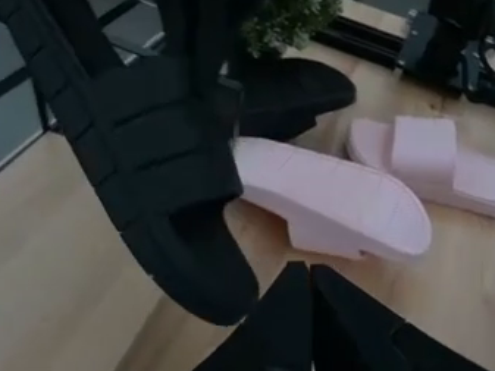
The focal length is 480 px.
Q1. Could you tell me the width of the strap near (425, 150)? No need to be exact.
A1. ~71 mm

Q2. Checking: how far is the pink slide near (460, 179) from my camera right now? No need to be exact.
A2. ~563 mm

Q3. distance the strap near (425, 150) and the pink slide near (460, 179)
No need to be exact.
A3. ~58 mm

